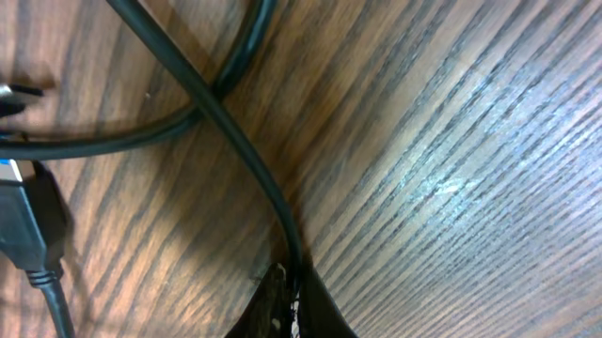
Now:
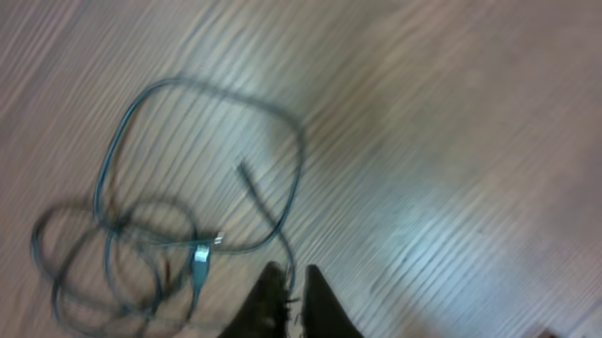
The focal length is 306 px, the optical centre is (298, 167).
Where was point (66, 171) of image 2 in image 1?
out of view
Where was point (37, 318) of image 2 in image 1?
out of view
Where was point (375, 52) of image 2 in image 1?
out of view
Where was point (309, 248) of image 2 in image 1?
[448, 97]
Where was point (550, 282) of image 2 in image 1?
out of view
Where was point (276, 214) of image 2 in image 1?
out of view
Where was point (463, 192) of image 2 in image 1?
out of view
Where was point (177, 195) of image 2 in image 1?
out of view
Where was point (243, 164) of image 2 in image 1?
out of view
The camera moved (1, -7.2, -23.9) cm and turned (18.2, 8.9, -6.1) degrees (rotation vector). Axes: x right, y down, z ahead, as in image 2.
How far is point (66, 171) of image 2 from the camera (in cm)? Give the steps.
In image 1: out of view, so can't triangulate
Depth ~ 28.4 cm
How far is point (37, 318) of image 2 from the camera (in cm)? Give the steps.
In image 1: out of view, so can't triangulate
Depth ~ 31.4 cm
